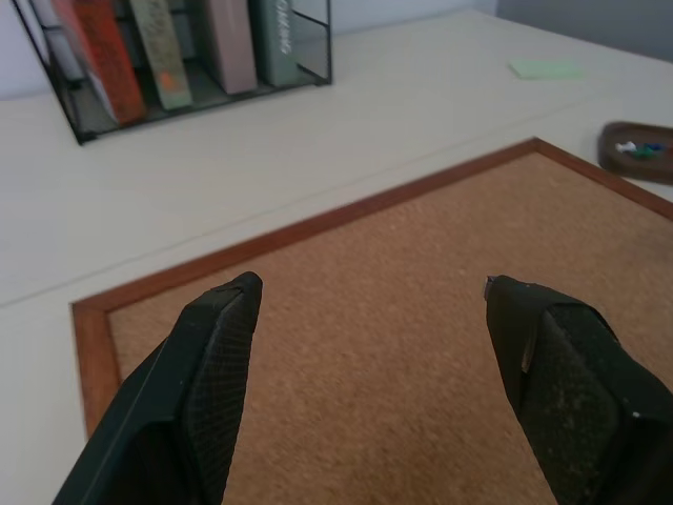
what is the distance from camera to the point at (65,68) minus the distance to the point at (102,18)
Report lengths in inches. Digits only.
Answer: 3.9
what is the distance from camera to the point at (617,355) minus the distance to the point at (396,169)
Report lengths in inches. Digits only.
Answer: -12.0
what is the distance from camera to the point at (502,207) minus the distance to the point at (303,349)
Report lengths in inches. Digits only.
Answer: 3.4
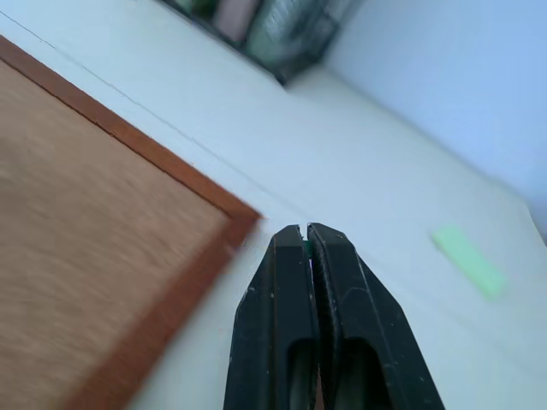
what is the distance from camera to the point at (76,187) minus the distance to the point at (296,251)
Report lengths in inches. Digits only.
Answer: 3.9
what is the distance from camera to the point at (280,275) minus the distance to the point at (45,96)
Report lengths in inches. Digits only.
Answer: -5.7
